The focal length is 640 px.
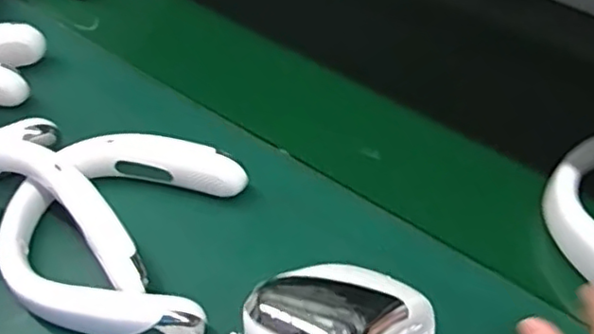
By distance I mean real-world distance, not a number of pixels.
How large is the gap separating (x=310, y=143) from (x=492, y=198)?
0.20 metres

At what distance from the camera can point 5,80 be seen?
2.237ft

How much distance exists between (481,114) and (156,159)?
1.47 meters

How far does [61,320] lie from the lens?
526 millimetres

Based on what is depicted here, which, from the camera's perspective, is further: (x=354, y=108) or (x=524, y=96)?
(x=524, y=96)

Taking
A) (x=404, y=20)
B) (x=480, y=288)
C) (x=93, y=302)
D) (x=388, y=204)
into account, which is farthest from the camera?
(x=404, y=20)

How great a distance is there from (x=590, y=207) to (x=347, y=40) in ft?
4.74

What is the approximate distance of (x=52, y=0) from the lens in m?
0.85

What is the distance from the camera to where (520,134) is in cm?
188.8

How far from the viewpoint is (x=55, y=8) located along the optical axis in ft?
2.80

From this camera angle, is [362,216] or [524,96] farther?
[524,96]

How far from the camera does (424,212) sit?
26.22 inches

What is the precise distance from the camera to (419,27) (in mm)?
1960

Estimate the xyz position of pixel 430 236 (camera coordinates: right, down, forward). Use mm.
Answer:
(133, 69, 651)

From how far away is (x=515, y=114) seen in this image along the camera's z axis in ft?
6.17

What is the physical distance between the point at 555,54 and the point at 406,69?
1.379 ft

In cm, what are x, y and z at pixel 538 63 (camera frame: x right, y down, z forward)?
(65.6, -28.0, 181.6)

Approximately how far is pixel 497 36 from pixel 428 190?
1.31 m

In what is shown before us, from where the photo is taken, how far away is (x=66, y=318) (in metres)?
0.52

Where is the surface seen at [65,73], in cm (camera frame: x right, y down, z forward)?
(-26.7, -10.8, 73.2)

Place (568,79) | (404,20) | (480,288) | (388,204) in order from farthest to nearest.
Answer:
1. (404,20)
2. (568,79)
3. (388,204)
4. (480,288)

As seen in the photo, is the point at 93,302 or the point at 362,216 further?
the point at 362,216

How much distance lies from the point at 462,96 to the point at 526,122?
0.20 meters
